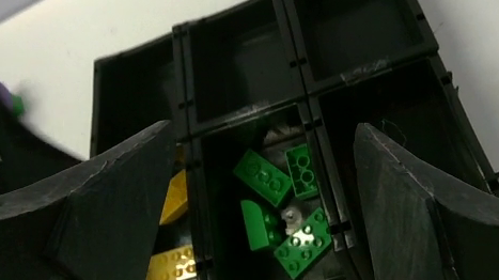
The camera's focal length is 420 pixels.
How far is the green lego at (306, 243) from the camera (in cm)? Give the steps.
Physical size: about 3.0 cm
Edge pixels: (296, 232), (319, 256)
Size in the image = sqrt((319 - 296)^2 + (256 - 232)^2) = 33 px
Depth = focal length * physical size / size in the image = 420 * 3.0 / 33 = 38.2 cm
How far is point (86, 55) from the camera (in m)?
0.621
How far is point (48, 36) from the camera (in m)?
0.673
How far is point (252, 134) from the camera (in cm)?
41.7
